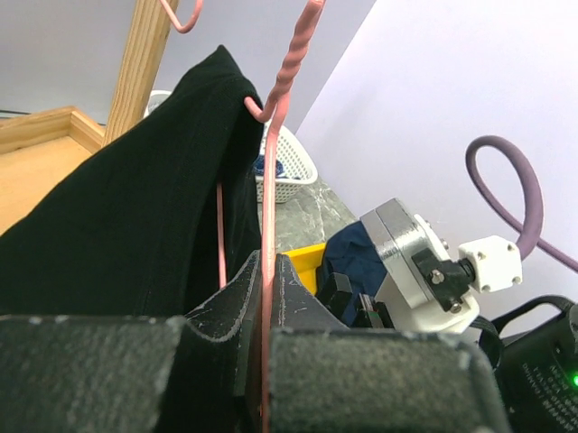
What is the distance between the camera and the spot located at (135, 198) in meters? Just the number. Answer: 0.179
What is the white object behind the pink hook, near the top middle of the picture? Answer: A white plastic basket
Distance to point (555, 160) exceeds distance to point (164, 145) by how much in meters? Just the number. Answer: 0.456
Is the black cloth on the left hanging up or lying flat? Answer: Hanging up
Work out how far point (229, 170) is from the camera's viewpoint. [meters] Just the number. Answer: 0.189
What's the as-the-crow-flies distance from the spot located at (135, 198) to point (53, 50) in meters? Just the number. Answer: 0.562
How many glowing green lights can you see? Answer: One
